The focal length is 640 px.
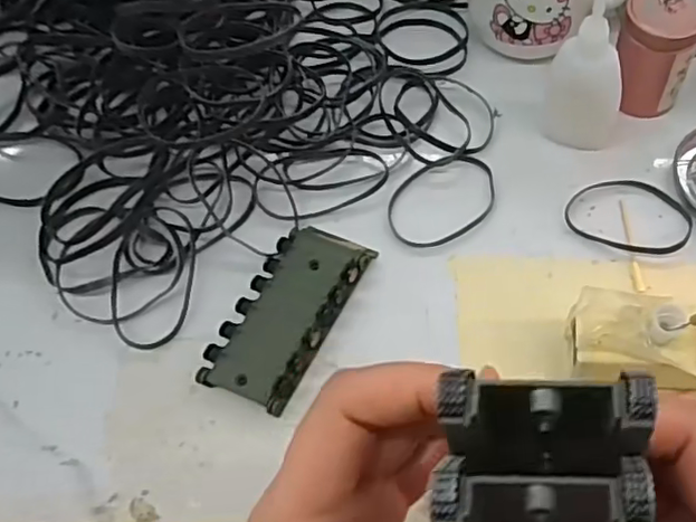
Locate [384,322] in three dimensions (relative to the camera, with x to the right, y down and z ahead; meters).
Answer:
(0.023, 0.031, 0.332)

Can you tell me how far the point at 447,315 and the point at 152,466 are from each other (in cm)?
15.0

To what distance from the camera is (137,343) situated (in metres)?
0.35

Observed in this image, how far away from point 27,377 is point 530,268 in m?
0.25

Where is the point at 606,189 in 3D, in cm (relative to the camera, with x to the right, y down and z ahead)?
(15.0, -4.2, 34.6)

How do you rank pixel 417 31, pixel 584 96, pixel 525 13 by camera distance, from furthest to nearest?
1. pixel 417 31
2. pixel 525 13
3. pixel 584 96

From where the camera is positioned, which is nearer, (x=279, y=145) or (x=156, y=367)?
(x=156, y=367)

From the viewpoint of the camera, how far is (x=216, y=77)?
0.40m

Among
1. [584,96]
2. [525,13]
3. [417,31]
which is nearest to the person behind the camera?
[584,96]

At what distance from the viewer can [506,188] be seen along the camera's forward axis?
1.169ft

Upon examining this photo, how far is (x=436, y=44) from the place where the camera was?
41.7 centimetres

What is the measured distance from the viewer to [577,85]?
329 millimetres

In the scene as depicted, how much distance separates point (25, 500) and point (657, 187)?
34.4 centimetres

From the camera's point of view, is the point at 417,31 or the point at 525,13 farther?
the point at 417,31

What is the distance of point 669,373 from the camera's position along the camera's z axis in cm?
25.8

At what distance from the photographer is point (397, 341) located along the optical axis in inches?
12.80

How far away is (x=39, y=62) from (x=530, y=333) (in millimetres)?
341

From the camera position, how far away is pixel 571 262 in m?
0.33

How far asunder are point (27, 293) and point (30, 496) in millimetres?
103

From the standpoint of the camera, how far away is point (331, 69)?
411mm

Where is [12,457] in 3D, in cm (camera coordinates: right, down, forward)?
(-14.1, 8.8, 33.4)

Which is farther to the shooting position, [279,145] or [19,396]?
[279,145]

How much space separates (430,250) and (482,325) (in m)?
0.05
